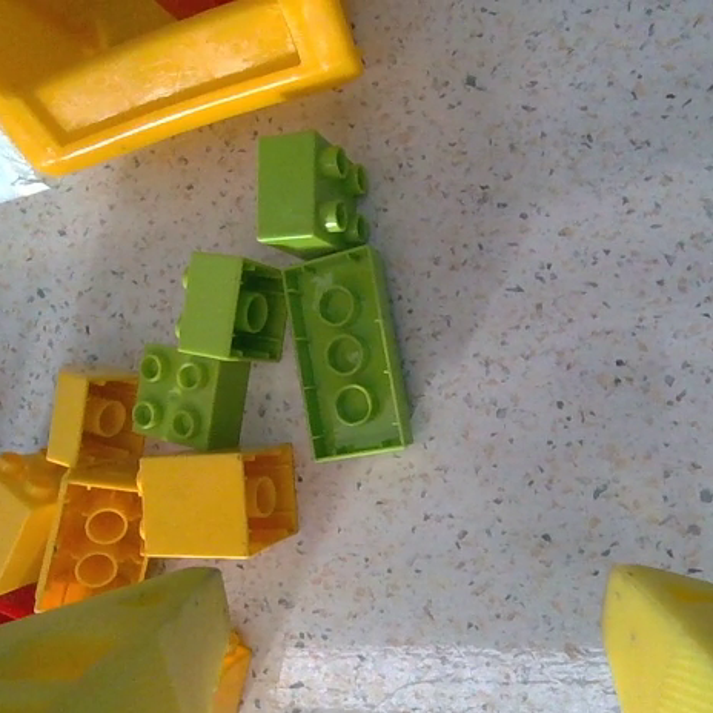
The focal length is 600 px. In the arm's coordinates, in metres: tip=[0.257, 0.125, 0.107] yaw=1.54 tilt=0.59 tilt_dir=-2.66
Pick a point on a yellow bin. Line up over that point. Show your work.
Yellow bin: pixel (86, 80)
Where the gripper would land: (510, 501)
Offset right in the image ≈ -0.120 m
Offset up in the image ≈ 0.130 m
Image right, in the arm's axes = (cos(yaw), sin(yaw)) = (cos(1.54), sin(1.54)) = (0.031, 1.000)
Image up, in the arm's axes = (-sin(yaw), cos(yaw)) = (-1.000, 0.031)
Move = offset right × image right + offset up × image up = -0.120 × (0.031, 1.000) + 0.130 × (-1.000, 0.031) = (-0.134, -0.116) m
Target = tip + move = (0.257, 0.125) + (-0.134, -0.116) = (0.123, 0.009) m
Length of the move = √((-0.134)² + (-0.116)²) = 0.177 m
Already lined up (within 0.02 m)? 0.177 ≥ 0.02, so no
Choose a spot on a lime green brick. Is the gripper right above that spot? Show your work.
Lime green brick: pixel (357, 400)
Where the gripper would land: (510, 501)
Offset right in the image ≈ -0.047 m
Offset up in the image ≈ 0.032 m
Image right, in the arm's axes = (cos(yaw), sin(yaw)) = (cos(1.54), sin(1.54)) = (0.031, 1.000)
Image up, in the arm's axes = (-sin(yaw), cos(yaw)) = (-1.000, 0.031)
Move = offset right × image right + offset up × image up = -0.047 × (0.031, 1.000) + 0.032 × (-1.000, 0.031) = (-0.033, -0.046) m
Target = tip + move = (0.257, 0.125) + (-0.033, -0.046) = (0.224, 0.079) m
Length of the move = √((-0.033)² + (-0.046)²) = 0.057 m
Lined up (within 0.02 m)? 0.057 ≥ 0.02, so no
